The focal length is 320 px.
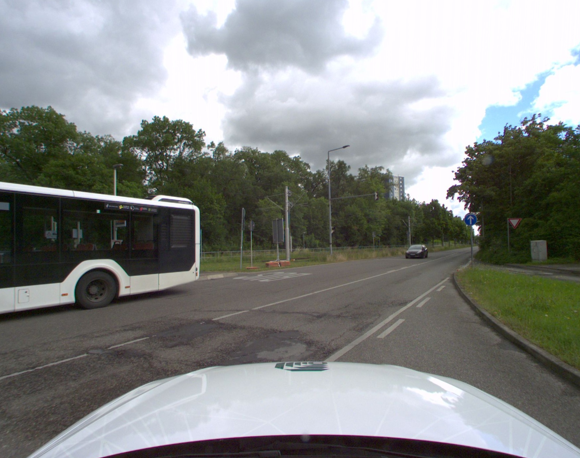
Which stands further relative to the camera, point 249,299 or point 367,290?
point 367,290

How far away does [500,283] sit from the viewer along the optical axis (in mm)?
9981

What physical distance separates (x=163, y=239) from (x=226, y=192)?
173ft

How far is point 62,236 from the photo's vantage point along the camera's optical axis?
24.7ft

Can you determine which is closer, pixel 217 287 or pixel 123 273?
pixel 123 273

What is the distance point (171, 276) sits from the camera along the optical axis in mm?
9861

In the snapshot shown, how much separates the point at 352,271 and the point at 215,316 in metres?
11.9

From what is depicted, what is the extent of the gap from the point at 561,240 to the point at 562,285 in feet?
46.1

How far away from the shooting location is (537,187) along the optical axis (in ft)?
77.2

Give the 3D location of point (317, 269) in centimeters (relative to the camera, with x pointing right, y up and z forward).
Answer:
(173, -248, 1970)

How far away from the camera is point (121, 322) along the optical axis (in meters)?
6.56

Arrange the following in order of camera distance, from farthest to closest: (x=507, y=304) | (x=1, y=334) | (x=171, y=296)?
(x=171, y=296), (x=507, y=304), (x=1, y=334)

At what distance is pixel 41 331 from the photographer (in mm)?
6033

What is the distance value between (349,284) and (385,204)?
233 feet

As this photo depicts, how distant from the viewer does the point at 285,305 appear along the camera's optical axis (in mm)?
8163

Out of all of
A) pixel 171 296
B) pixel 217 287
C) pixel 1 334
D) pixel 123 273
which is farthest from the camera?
pixel 217 287

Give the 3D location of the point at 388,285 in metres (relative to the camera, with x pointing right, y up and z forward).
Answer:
(3.71, -2.08, 11.84)

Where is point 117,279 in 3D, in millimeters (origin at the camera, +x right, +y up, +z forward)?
(-4618, -1358, 8653)

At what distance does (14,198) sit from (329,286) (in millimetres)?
9051

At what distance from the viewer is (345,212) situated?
261 feet

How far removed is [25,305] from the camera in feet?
22.6

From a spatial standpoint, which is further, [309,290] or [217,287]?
[217,287]

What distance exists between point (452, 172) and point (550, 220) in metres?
17.2
